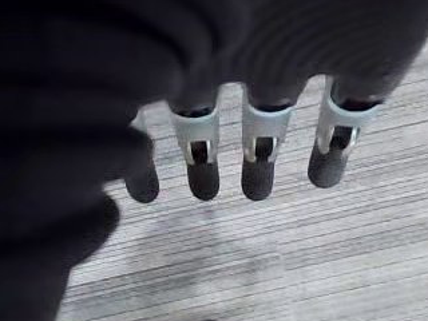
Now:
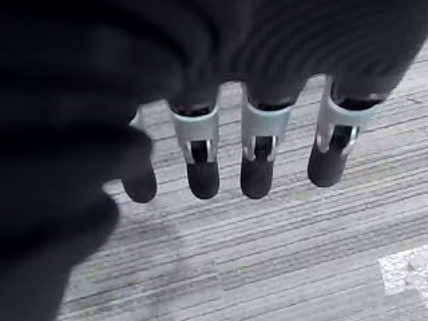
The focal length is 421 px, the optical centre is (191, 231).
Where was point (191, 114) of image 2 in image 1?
on the gripper
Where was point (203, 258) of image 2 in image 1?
[267, 238]
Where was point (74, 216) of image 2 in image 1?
on the gripper
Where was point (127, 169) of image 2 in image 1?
on the gripper
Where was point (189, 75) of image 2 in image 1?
on the gripper
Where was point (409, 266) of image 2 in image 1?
out of view
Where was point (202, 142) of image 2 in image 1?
on the gripper
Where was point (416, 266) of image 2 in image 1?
out of view
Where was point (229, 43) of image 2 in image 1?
on the gripper
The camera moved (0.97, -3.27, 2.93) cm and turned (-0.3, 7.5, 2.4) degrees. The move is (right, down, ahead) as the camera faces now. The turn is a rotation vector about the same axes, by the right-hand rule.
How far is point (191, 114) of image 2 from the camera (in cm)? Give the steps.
In image 1: it moves with the camera, so can't triangulate
Depth by eye ≈ 16.0 cm
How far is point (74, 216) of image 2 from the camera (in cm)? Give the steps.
In image 1: it moves with the camera, so can't triangulate
Depth by eye ≈ 6.4 cm
